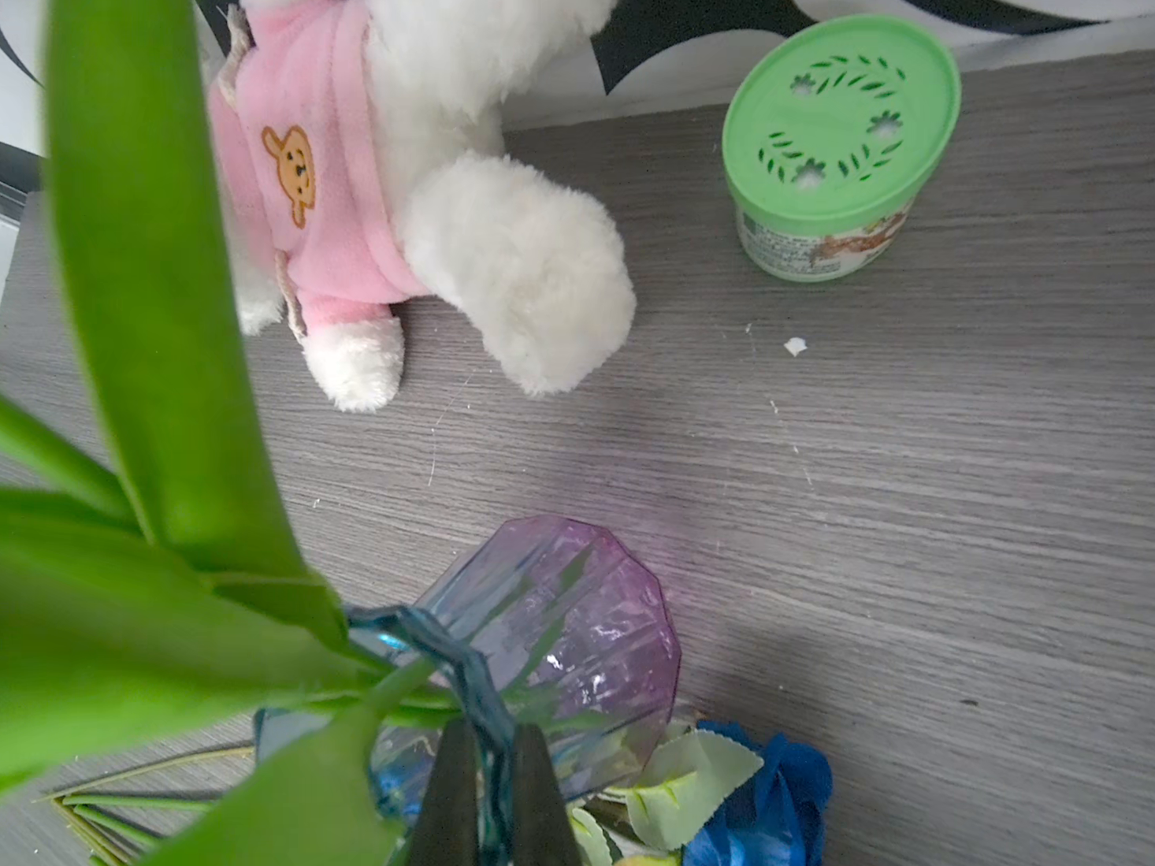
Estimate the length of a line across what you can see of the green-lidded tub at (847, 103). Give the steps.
True size ≈ 6.8 cm
Opposite edges: (739, 89), (918, 191)
Size in pixels = √((918 - 739)² + (191 - 89)²) = 206 px
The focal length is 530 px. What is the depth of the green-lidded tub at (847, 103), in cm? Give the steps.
Distance = focal length × true size / size in pixels = 530 × 6.8 / 206 = 17.5 cm
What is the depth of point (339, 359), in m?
0.28
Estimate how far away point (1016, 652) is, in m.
0.17
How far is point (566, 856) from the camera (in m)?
0.06
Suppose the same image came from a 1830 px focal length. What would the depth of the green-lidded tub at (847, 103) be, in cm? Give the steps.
Distance = focal length × true size / size in pixels = 1830 × 6.8 / 206 = 60.4 cm
